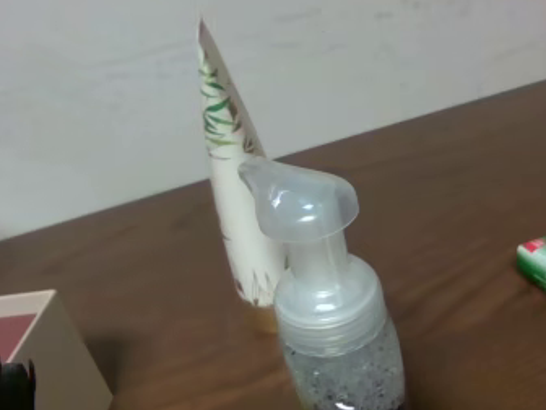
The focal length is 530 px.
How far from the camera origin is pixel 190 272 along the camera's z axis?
0.46 metres

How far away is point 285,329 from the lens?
7.46 inches

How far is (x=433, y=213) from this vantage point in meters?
0.46

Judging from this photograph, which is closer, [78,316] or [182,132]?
[78,316]

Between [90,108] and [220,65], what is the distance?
0.32m

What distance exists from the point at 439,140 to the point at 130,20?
0.35 meters

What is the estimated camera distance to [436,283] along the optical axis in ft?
1.23

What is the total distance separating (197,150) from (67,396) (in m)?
0.36

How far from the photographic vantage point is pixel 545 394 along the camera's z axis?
0.28m

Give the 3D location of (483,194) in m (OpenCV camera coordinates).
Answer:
(0.189, -0.009, 0.467)

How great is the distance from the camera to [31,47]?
53.4 centimetres

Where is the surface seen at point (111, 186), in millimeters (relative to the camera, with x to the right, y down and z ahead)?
(-185, -21, 614)

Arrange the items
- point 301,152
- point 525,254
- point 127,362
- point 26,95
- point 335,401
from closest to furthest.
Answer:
point 335,401 < point 525,254 < point 127,362 < point 26,95 < point 301,152

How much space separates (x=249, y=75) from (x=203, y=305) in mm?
287

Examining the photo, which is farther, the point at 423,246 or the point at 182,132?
the point at 182,132

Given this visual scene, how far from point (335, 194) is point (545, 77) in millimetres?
622

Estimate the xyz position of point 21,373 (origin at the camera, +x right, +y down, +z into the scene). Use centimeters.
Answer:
(-4.4, 3.0, 9.4)

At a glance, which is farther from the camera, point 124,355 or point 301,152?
point 301,152

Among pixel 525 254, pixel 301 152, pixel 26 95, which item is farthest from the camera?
pixel 301 152

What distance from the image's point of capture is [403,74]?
2.083 ft

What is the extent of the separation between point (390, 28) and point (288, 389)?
44.6 cm

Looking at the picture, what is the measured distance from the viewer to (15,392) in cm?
9.1

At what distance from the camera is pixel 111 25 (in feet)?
1.78
